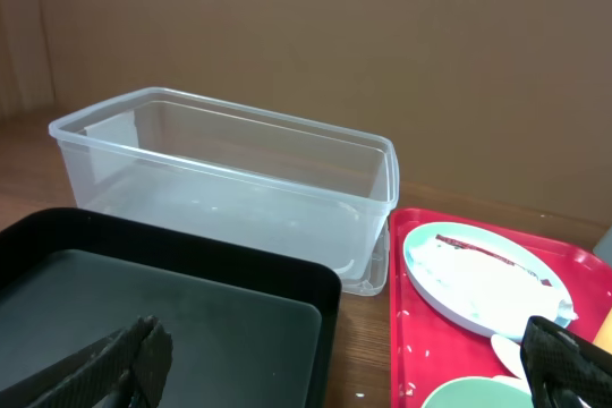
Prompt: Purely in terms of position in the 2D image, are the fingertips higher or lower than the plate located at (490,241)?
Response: lower

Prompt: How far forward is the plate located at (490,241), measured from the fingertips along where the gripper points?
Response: 13.3 in

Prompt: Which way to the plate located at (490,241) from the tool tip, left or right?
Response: right

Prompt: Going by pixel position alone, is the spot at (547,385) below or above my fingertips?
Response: below

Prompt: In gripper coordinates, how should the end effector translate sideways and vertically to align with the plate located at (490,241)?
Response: right by 7.4 in and down by 7.1 in

